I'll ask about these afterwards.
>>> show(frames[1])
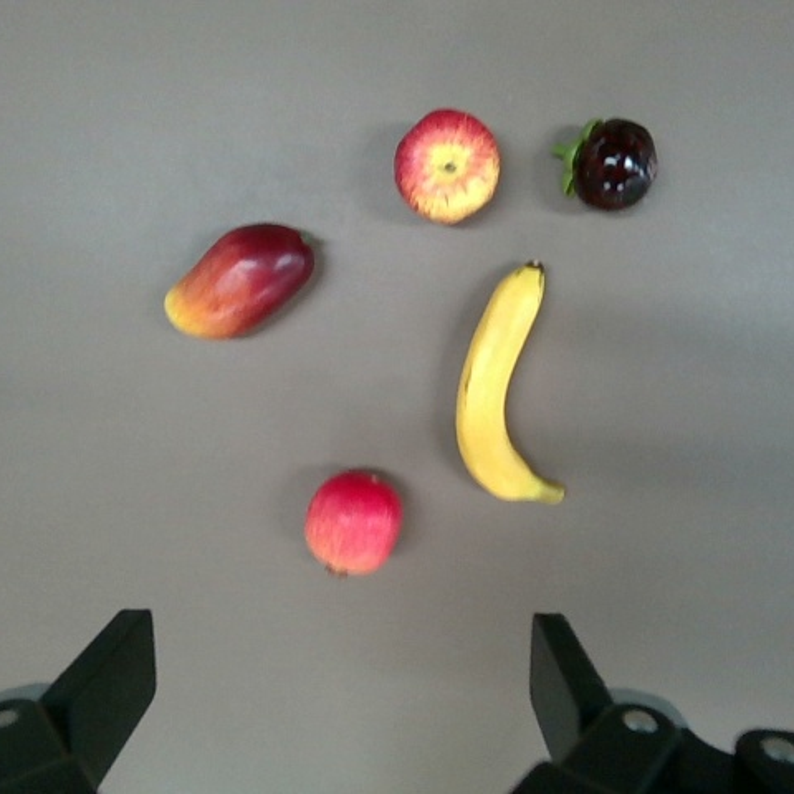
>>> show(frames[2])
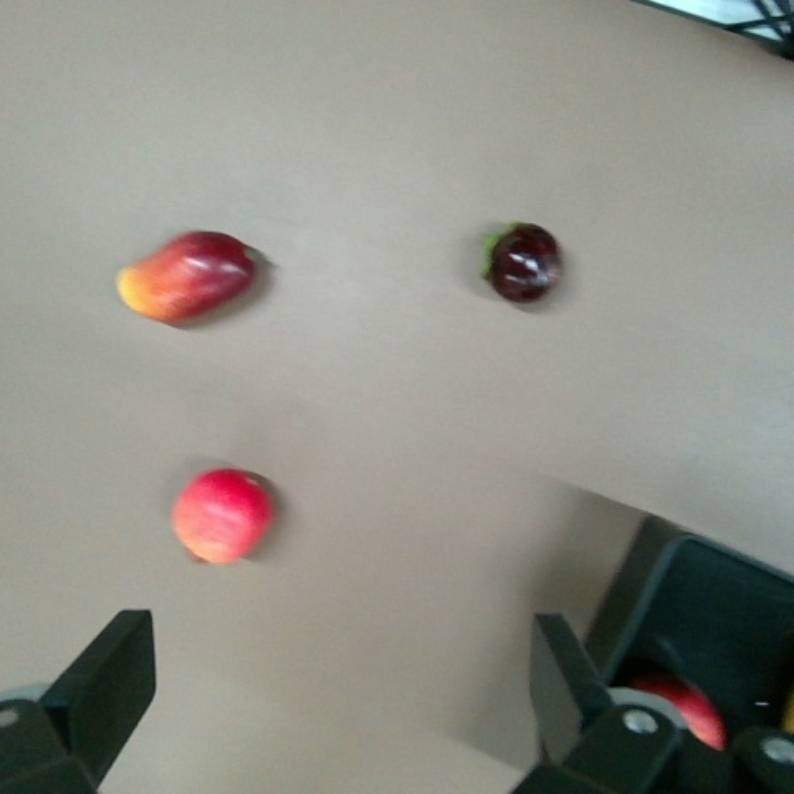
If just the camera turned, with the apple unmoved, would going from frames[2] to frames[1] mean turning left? Yes.
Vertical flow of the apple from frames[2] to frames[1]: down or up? Up.
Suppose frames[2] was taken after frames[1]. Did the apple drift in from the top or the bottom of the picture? The top.
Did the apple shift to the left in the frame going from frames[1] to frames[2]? Yes.
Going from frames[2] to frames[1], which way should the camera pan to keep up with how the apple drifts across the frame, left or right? Right.
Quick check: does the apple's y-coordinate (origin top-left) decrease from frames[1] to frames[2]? No.
